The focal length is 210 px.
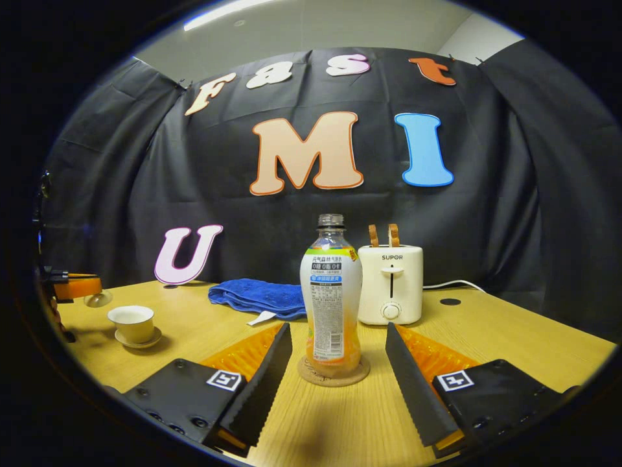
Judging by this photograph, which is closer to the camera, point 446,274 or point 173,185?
point 446,274

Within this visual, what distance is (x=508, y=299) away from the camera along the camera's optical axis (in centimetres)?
41.7

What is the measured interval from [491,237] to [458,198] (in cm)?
18.5

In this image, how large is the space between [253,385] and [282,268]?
0.661 meters

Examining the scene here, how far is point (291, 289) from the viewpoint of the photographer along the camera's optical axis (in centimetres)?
56.5

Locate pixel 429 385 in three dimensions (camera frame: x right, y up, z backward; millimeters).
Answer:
(49, -78, -57)

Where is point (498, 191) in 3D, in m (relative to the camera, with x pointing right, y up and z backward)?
(0.590, 0.164, -0.449)

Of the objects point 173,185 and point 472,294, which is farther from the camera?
point 173,185

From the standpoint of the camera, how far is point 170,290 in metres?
0.586

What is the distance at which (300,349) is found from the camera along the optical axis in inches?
11.23

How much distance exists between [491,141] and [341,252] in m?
0.745

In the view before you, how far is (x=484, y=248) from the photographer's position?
47.7 cm

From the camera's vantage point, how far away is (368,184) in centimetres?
60.6

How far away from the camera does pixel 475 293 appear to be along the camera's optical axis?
0.433m

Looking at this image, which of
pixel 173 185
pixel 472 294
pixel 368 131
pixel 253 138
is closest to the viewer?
pixel 472 294

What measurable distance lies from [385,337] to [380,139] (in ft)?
2.090

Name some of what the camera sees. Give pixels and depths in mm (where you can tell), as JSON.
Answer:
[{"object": "round coaster", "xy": [336, 381], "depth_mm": 189}, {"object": "teacup", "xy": [135, 321]}, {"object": "folded blue towel", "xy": [256, 296], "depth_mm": 499}, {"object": "lid", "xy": [98, 298]}, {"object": "uncapped water bottle", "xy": [331, 292]}, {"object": "white toaster", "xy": [391, 284], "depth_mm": 333}]

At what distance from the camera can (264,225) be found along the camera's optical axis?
0.720m
